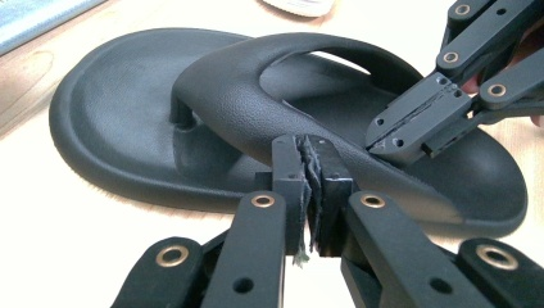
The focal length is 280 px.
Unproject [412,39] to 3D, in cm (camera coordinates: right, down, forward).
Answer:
(13.6, -11.1, 26.7)

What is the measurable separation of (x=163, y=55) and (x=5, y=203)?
0.329 feet

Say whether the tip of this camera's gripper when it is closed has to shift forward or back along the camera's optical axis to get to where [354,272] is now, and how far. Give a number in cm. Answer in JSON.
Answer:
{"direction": "back", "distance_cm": 4.1}

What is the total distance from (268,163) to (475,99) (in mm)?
83

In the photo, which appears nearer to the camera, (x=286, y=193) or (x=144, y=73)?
(x=286, y=193)

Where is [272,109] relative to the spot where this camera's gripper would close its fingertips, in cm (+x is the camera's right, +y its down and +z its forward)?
(-1.0, -1.8, -1.1)

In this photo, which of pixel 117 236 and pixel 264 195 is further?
pixel 117 236

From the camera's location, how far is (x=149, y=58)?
0.149 meters

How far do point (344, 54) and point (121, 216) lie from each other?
0.439 feet

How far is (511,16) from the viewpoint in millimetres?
104

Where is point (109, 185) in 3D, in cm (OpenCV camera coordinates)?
(-6.8, 1.3, 11.6)

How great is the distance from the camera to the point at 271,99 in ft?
0.334

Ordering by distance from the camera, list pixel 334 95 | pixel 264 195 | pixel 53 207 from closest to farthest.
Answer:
1. pixel 264 195
2. pixel 53 207
3. pixel 334 95

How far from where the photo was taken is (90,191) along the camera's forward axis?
133 millimetres

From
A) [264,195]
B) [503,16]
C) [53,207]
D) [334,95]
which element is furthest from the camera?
[334,95]

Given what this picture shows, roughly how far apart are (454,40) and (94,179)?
0.516 ft

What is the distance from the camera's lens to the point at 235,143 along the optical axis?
0.103 meters

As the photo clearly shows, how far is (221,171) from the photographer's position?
13.1 cm

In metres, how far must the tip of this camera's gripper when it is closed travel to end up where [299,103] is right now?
0.052

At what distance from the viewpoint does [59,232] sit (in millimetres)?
123

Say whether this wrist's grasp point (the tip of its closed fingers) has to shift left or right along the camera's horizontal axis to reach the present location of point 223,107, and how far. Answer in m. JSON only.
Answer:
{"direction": "left", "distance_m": 0.027}

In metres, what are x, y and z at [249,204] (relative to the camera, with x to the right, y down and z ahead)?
(-0.005, 0.012, 0.066)

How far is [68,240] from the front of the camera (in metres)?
0.122

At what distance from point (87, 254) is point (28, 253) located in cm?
2.2

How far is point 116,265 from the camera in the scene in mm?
124

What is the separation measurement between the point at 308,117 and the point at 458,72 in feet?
0.207
